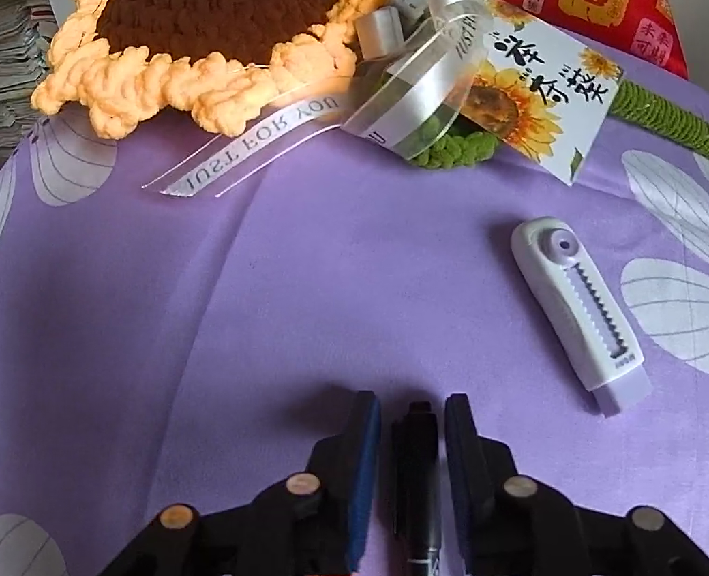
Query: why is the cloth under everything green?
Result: The cloth isn't green, it's purple with white shapes on it.
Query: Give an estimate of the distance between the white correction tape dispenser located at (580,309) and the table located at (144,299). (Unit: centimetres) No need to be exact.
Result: 16 centimeters
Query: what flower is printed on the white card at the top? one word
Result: sunflower
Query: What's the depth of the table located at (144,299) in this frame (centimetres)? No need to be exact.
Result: 14 centimeters
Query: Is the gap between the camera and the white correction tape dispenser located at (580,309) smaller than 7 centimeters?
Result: no
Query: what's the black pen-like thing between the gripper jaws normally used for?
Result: writing or drawing
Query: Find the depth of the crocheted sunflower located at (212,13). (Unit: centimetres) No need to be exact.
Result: 14 centimeters
